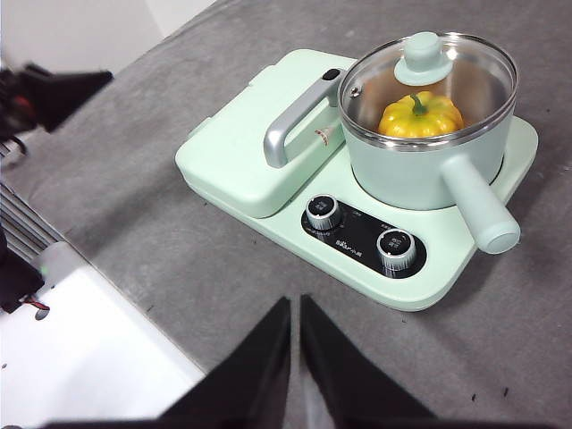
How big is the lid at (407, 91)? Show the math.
Actual size ≈ 15.1 cm
Edges: (339, 91), (515, 91)
Size in pixels = 515 - 339 = 176 px
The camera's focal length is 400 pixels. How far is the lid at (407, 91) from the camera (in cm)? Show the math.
Distance from the camera = focal length · actual size / size in pixels = 400 · 15.1 / 176 = 34.3 cm
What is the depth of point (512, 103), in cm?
33.7
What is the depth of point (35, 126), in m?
0.422
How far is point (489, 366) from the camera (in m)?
0.344
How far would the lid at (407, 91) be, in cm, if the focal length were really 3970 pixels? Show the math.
Distance from the camera = focal length · actual size / size in pixels = 3970 · 15.1 / 176 = 340.6 cm
